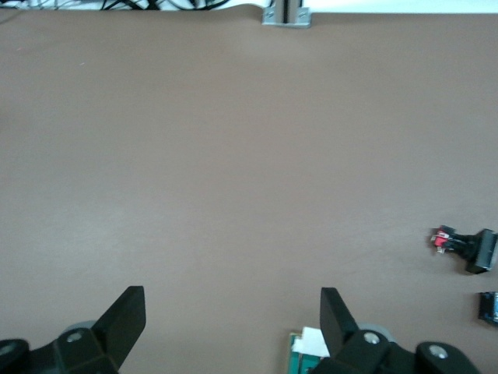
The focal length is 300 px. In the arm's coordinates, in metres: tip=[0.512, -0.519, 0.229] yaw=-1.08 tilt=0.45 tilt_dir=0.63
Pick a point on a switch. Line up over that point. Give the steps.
Switch: pixel (310, 349)
Spot straight below the gripper: (257, 303)
Offset right in the image ≈ 0.058 m
Offset up in the image ≈ -0.048 m
Image right, in the arm's axes = (cos(yaw), sin(yaw)) = (cos(-1.08), sin(-1.08)) = (0.471, -0.882)
Image up, in the arm's axes = (-sin(yaw), cos(yaw)) = (0.882, 0.471)
Move = offset right × image right + offset up × image up = 0.058 × (0.471, -0.882) + (-0.048) × (0.882, 0.471) = (-0.015, -0.074) m
New position = tip + move = (0.512, -0.519) + (-0.015, -0.074) = (0.497, -0.593) m
Distance to move = √((-0.015)² + (-0.074)²) = 0.076 m
Lined up before moving (within 0.02 m)? 0.076 ≥ 0.02, so no
